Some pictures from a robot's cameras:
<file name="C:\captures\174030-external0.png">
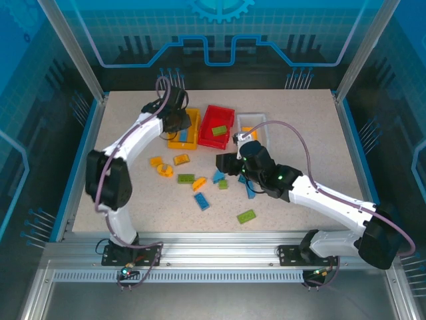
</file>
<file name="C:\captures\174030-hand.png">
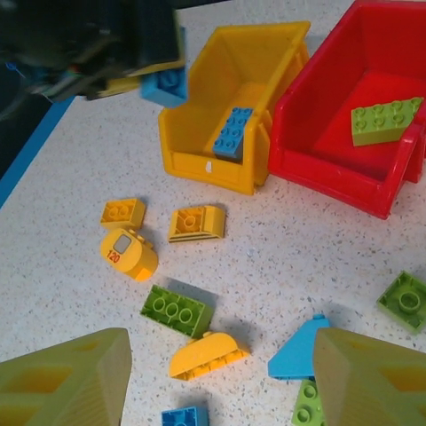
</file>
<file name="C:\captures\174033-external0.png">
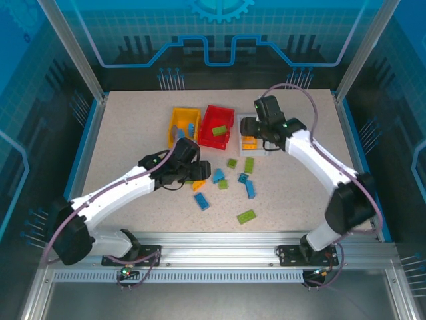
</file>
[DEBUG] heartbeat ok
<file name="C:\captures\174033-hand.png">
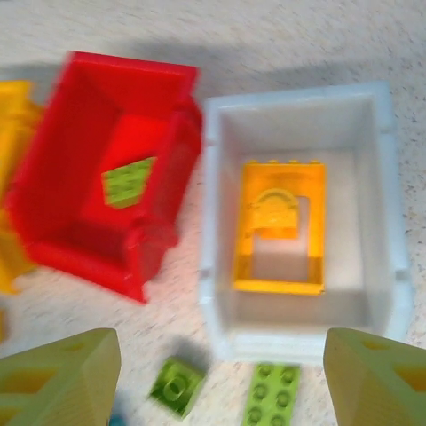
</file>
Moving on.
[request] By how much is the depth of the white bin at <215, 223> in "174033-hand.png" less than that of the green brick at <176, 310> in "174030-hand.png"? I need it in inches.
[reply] 4 inches
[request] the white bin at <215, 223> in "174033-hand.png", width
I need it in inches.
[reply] 5 inches
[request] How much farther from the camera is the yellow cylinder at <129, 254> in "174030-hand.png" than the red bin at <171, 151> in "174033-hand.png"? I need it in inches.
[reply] 5 inches
